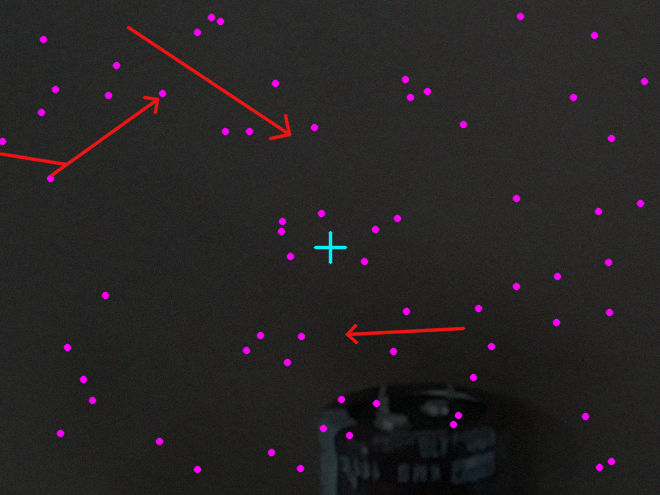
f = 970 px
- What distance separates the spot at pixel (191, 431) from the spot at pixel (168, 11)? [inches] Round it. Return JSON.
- {"estimate_in": 3}
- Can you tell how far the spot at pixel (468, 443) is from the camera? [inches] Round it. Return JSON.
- {"estimate_in": 6}
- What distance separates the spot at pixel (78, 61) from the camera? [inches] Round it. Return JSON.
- {"estimate_in": 7}
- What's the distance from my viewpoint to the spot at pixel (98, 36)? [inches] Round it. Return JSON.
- {"estimate_in": 7}
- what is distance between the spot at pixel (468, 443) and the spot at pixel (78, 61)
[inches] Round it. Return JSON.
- {"estimate_in": 4}
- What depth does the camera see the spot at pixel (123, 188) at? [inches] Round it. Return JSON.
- {"estimate_in": 7}
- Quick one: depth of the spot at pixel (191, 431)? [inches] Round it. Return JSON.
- {"estimate_in": 7}
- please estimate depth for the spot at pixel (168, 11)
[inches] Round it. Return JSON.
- {"estimate_in": 7}
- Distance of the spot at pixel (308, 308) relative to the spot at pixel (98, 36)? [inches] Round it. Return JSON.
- {"estimate_in": 2}
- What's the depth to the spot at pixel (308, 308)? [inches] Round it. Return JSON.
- {"estimate_in": 7}
